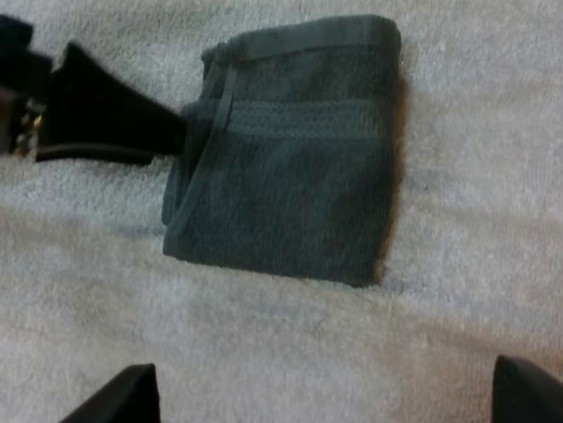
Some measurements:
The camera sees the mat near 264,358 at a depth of 35 centimeters.
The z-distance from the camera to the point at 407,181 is 37 centimeters.
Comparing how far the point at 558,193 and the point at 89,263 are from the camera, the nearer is the point at 558,193.
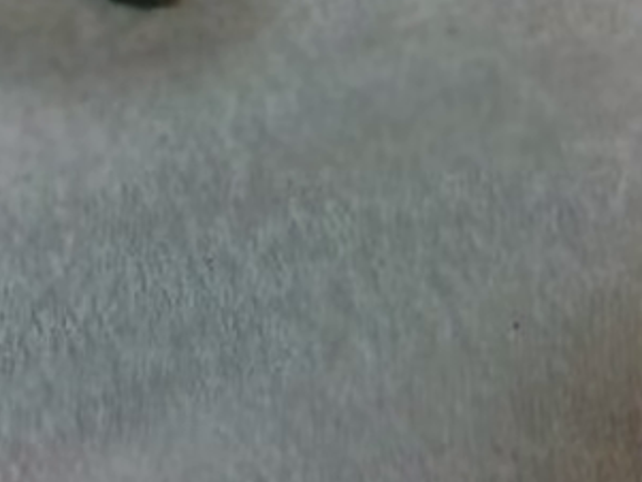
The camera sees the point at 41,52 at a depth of 38 centimeters.
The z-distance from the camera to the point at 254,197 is 36 centimeters.
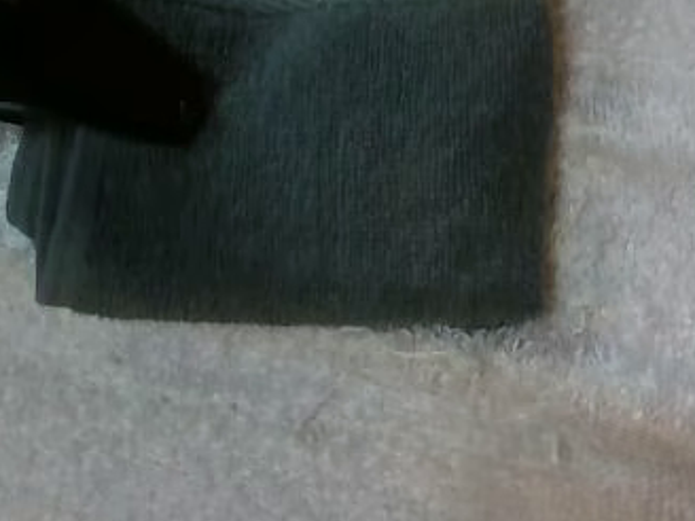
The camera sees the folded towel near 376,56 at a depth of 36 centimeters.
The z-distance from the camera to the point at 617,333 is 35 centimeters.
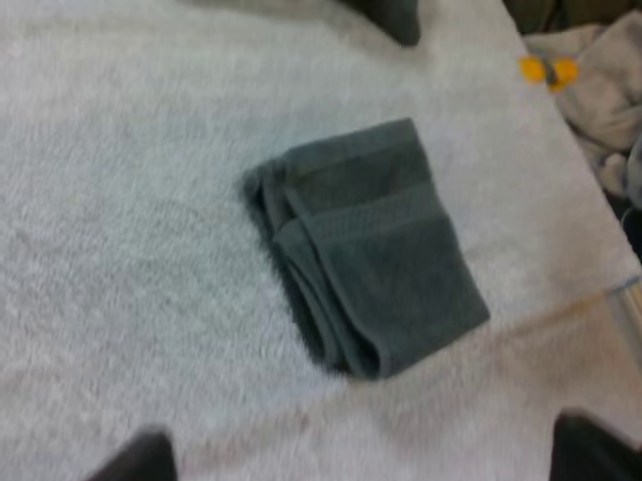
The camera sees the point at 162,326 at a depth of 30 centimeters.
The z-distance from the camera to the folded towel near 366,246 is 38 centimeters.
